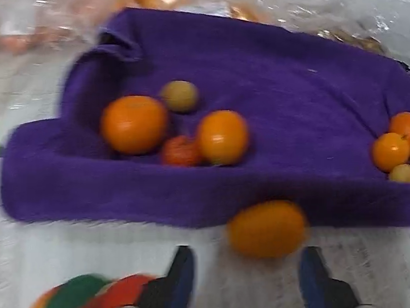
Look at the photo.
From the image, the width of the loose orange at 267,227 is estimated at 3.0 cm.
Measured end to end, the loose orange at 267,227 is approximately 4.3 cm.
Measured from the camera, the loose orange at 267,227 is 15.3 cm away.
